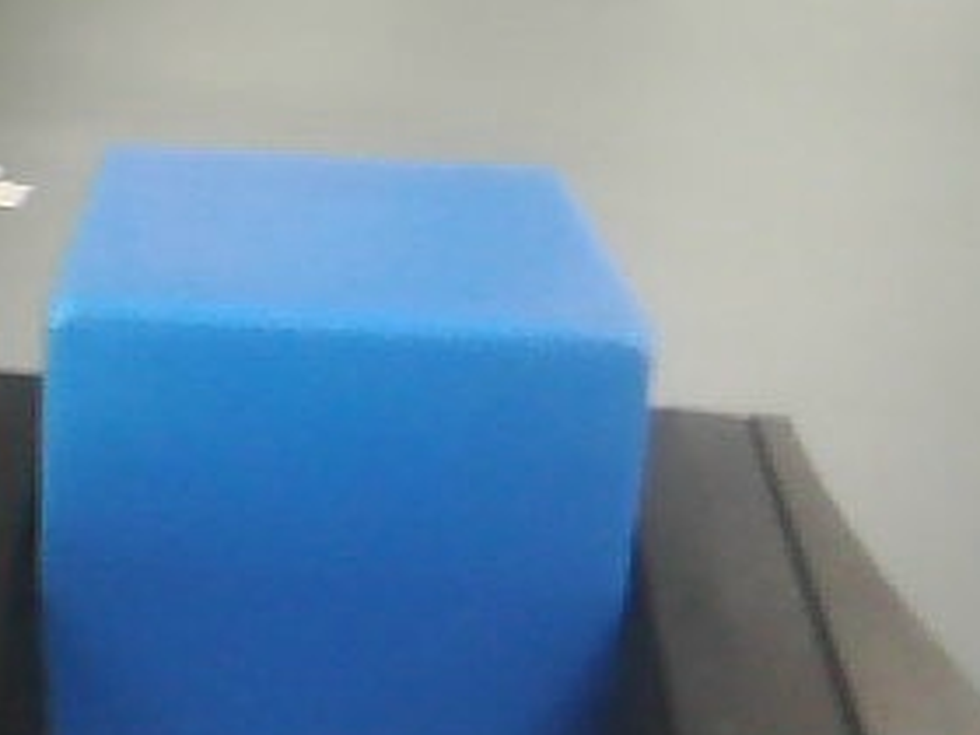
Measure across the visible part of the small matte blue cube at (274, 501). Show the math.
Actual span ≈ 3.2 cm
Edges: (48, 490), (635, 519)
Span in the image = √((635 − 48)² + (519 − 490)²) = 588 px
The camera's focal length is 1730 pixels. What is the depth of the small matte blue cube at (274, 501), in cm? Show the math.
Depth = focal length × actual span ÷ span in the image = 1730 × 3.2 ÷ 588 = 9.4 cm
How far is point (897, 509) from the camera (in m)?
1.763
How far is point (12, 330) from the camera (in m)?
2.005
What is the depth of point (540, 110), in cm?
255.5
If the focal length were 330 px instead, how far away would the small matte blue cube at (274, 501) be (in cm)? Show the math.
Depth = focal length × actual span ÷ span in the image = 330 × 3.2 ÷ 588 = 1.8 cm
